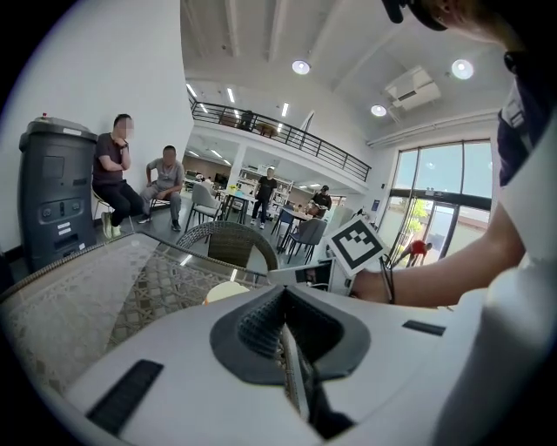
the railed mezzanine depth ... 15.0 feet
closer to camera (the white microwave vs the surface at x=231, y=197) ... Not in the image
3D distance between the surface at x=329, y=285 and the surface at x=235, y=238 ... 2.4 feet
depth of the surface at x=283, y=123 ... 14.0 feet
